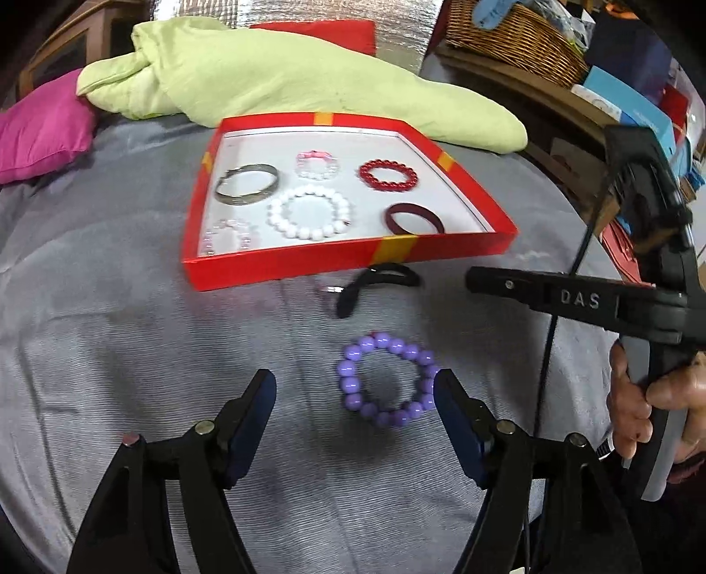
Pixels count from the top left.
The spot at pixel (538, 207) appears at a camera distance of 35.1 cm.
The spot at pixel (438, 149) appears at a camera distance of 29.2 cm.
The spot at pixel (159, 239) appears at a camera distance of 17.5 cm.
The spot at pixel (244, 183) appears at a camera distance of 22.7 cm.
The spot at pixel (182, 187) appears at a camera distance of 21.8 cm.
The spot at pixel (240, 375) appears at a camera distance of 13.3 cm.
